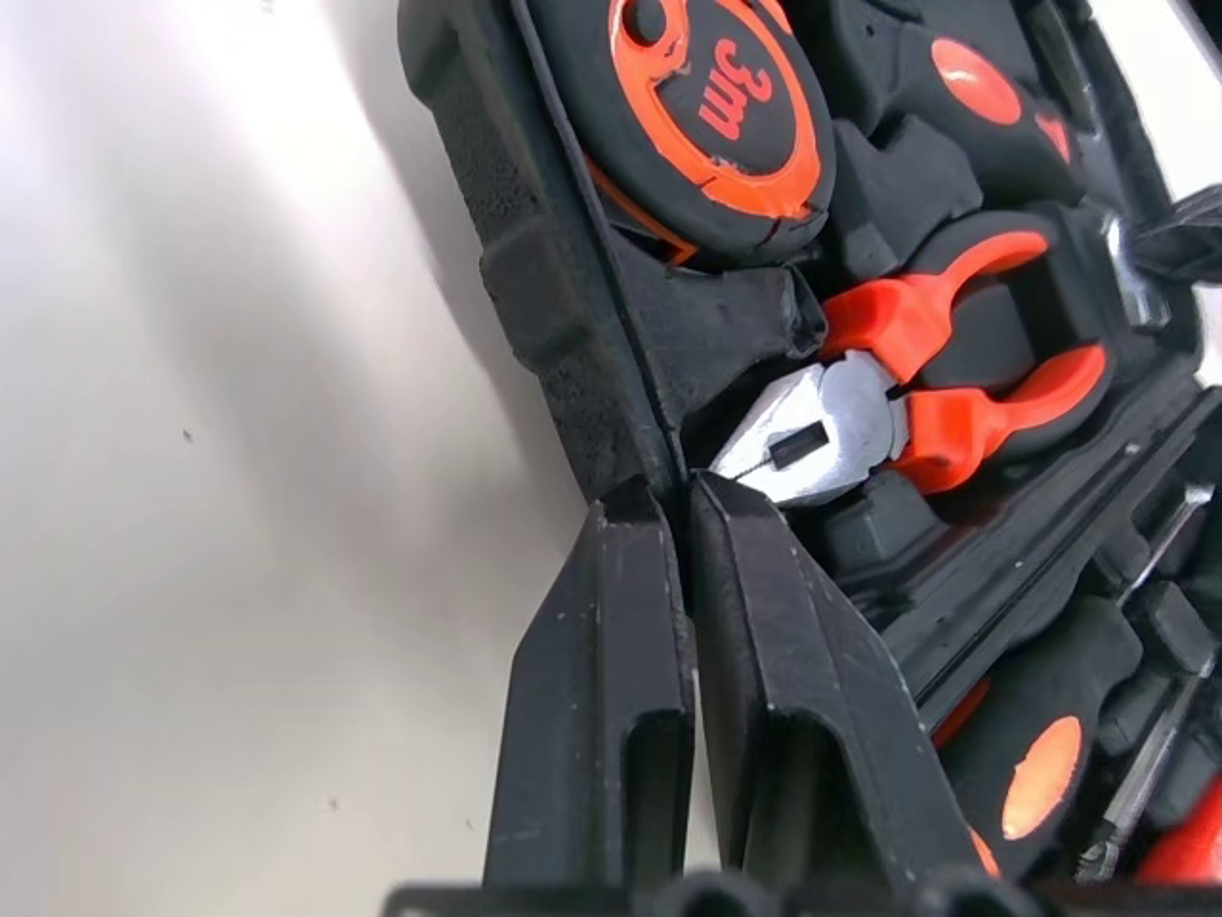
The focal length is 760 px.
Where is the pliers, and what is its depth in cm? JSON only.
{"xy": [829, 421], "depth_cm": 12.2}
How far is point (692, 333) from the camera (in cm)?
11.0
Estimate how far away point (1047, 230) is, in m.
0.174
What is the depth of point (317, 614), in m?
0.099
